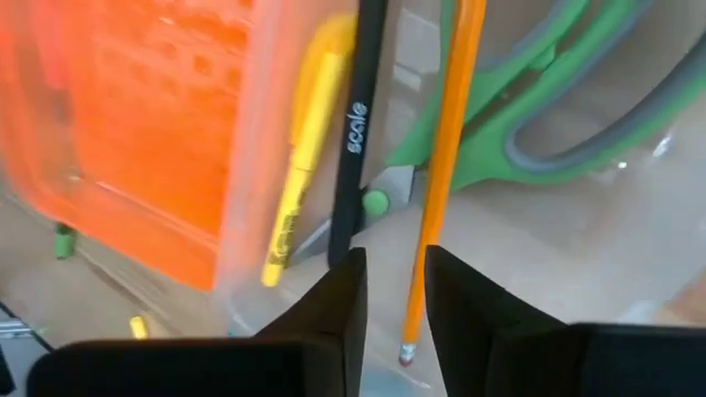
I wonder if the orange pencil near (441,165) is further away from the camera than the yellow pen near (300,145).
=> no
Depth ordering question: the surface at (85,50) in front of the black pen near (355,132) relative to the camera?
=> no
How far off is the surface at (44,66) from whoever took this picture? Measure in millimeters.
=> 178
Could you estimate how far the surface at (579,182) is from the camera? Measure in millimeters.
=> 119
